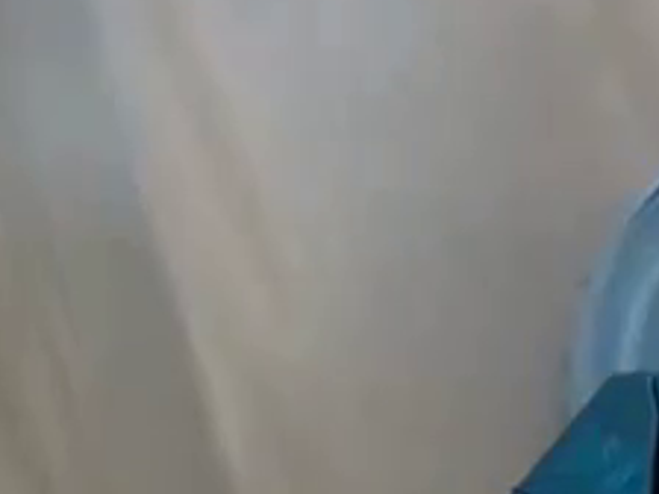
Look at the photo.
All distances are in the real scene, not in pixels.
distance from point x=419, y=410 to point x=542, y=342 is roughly two centimetres
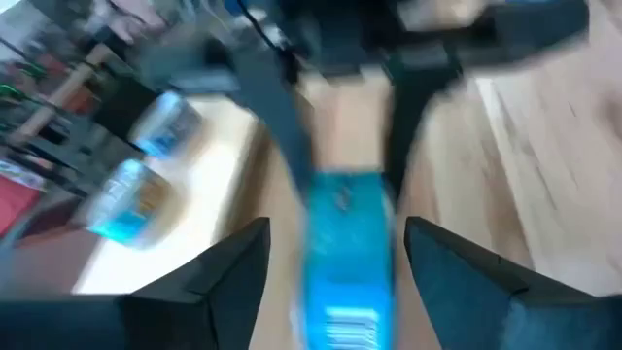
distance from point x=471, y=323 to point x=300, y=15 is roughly twelve centimetres
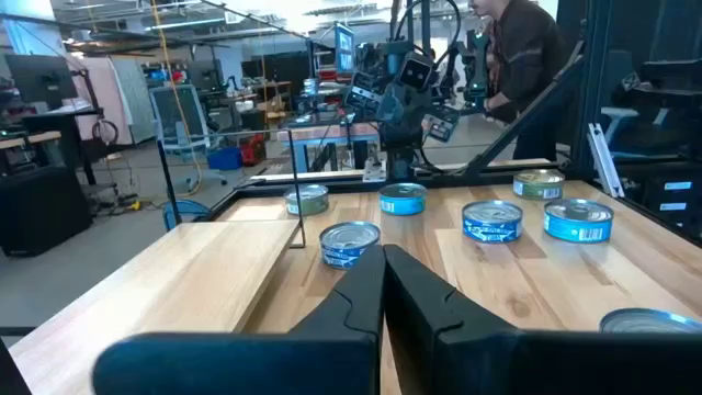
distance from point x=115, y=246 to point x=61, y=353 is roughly two hundred ninety-four centimetres
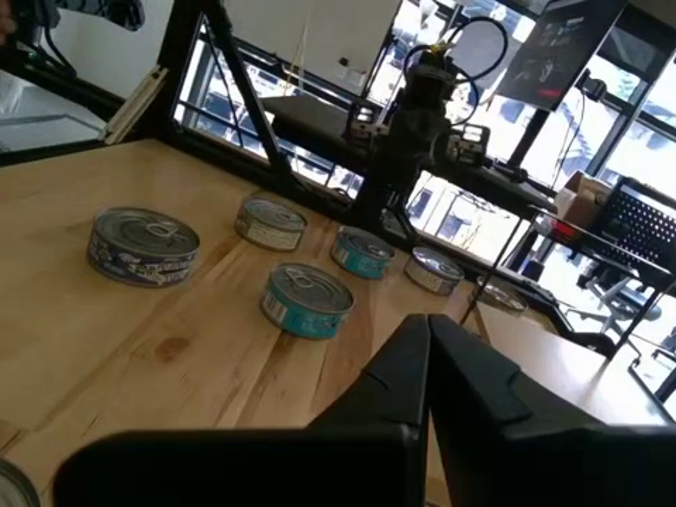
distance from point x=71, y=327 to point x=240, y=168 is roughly forty-eight centimetres
